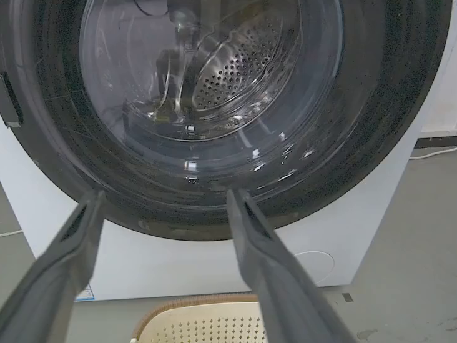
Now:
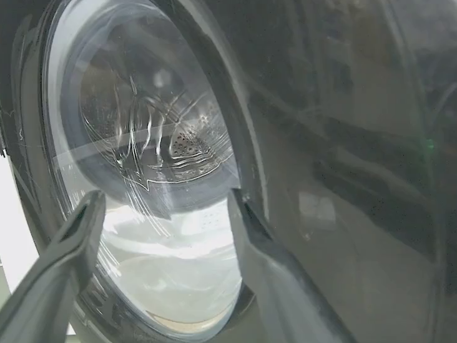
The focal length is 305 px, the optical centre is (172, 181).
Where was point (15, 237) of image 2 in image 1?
[34, 209]
